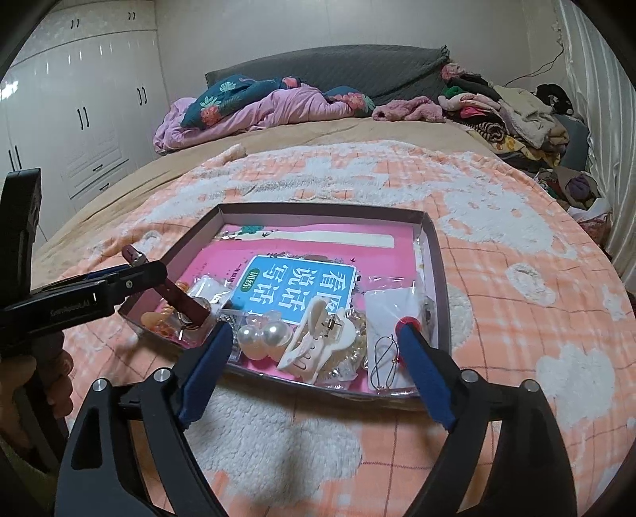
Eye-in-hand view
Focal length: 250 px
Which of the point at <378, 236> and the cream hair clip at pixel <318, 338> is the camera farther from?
The point at <378, 236>
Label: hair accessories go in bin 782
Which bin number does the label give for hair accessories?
Bin 782
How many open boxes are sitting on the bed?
There is one open box on the bed.
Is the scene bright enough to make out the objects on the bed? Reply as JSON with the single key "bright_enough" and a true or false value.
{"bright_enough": true}
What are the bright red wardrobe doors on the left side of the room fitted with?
The wardrobe doors are white, not bright red, and they have dark handles.
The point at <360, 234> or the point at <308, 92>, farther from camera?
The point at <308, 92>
